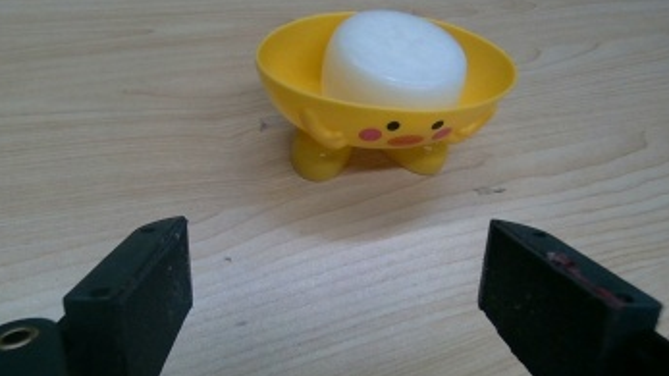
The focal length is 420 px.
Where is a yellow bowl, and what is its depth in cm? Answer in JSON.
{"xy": [342, 126], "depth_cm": 18.0}
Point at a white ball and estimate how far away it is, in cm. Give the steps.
Location: (396, 64)
Edge pixels: (327, 51), (465, 68)
Size in the image = sqrt((465 - 327)^2 + (68 - 51)^2) = 139 px
Physical size ≈ 6.2 cm
Depth = focal length * physical size / size in the image = 420 * 6.2 / 139 = 18.7 cm
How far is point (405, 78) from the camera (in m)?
0.177
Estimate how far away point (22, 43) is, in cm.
24.9
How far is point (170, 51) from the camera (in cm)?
26.4
